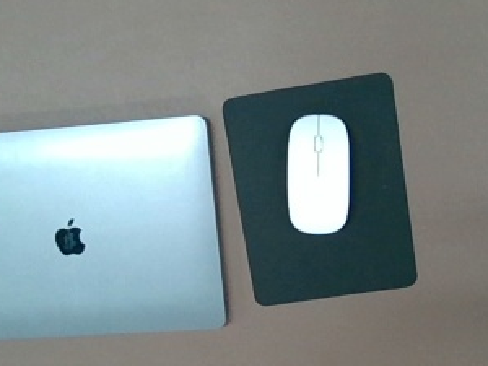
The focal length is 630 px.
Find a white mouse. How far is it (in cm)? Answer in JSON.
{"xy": [318, 139], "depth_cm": 58.9}
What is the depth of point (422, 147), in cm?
60.0
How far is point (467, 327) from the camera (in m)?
0.630
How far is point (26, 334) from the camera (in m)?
0.653
